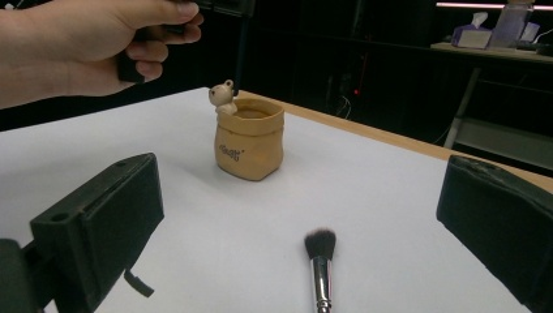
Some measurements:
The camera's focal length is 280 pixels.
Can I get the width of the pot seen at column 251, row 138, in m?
Maybe 0.076 meters.
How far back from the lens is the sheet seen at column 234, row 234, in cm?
It's roughly 25.4 centimeters from the lens.
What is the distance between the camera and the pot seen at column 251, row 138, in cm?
Looks like 30.4 centimeters.
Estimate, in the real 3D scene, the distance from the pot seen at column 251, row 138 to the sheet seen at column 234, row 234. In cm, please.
Around 10.2 centimeters.
